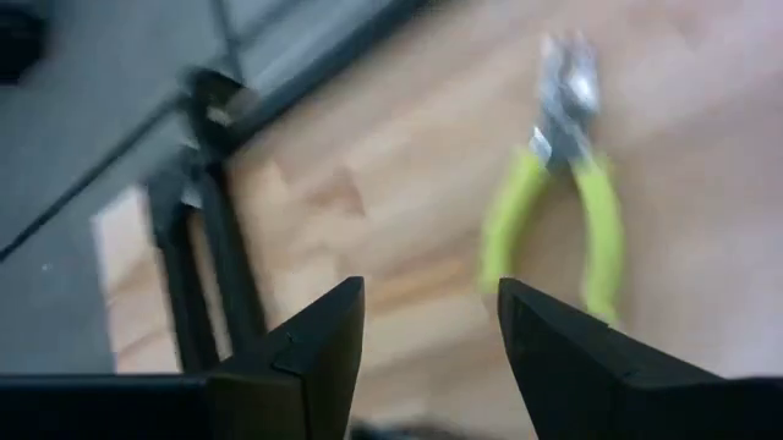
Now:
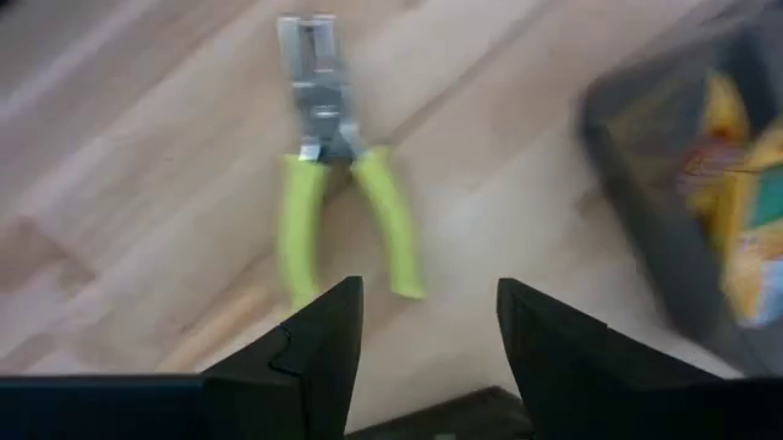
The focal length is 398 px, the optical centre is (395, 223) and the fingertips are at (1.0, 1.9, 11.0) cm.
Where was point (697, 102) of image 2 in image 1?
out of view
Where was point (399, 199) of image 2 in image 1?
[615, 215]
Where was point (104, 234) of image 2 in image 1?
[381, 188]
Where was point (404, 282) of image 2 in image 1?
[592, 292]
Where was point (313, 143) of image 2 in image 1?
[546, 143]
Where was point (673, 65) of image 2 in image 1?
out of view
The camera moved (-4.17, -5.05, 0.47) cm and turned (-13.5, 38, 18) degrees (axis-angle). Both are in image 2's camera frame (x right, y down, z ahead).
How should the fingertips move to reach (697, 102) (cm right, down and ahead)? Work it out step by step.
Same point in image 1: out of view, so can't triangulate
Estimated depth ≈ 18.0 cm
Right of the camera ≈ 13.9 cm
Down from the camera ≈ -5.6 cm
From the fingertips = (right, down, depth) - fingertips = (13.9, -5.6, 18.0) - (1.0, 1.9, 11.0) = (12.9, -7.5, 7.0) cm
If I closed now, would that point be between the fingertips? no
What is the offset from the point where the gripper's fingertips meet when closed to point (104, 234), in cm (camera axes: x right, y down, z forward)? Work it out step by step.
Same point in image 1: (381, 188)
Lens distortion: small
With the camera's turn undone = (381, 188) rotated by (13.5, -38, -18) degrees = (18, 122)
Parallax in y = 122 - 234 = -112 px
Pixels from centre = 122 - 223 = -101 px
Depth = (focal length × move down - pixels from centre × move ahead) / parallax = (398 × (-5.05) - (-101) × 0.47) / (-112) = (-2009.9 - (-47.47)) / (-112) = -1962.43 / (-112) = 17.5 cm
Right of the camera ≈ -13.0 cm
Down from the camera ≈ 0.5 cm
From the fingertips = (right, down, depth) - fingertips = (-13.0, 0.5, 17.5) - (1.0, 1.9, 11.0) = (-14.0, -1.4, 6.5) cm
If I closed now, would that point be between the fingertips? no
